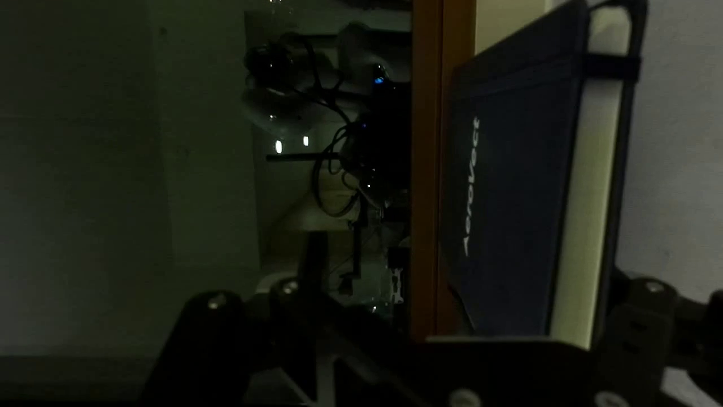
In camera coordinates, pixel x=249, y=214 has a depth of 164.1 in.
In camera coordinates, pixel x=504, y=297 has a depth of 6.9 in.
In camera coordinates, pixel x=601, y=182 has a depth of 4.4 in.
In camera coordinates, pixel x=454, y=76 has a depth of 11.3 in.
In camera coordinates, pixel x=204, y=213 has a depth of 163.4 in.
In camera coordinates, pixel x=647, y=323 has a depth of 3.7 in.
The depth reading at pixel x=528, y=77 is 5.6 in.
